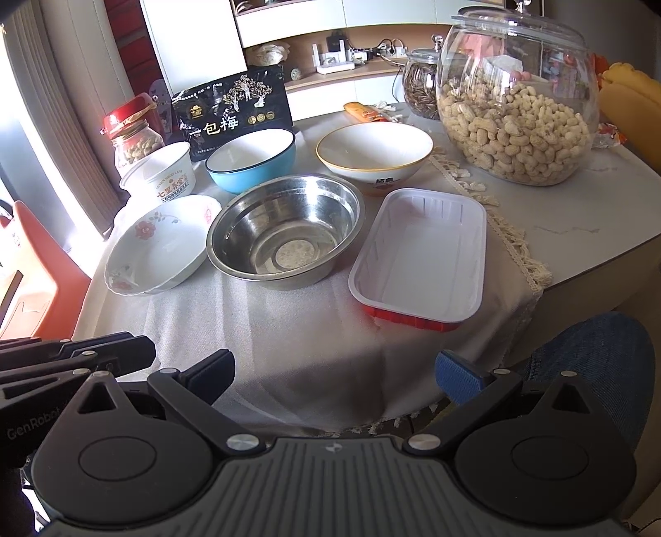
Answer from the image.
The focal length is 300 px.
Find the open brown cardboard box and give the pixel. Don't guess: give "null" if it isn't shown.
null
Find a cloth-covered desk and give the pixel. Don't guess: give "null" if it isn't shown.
(298, 330)
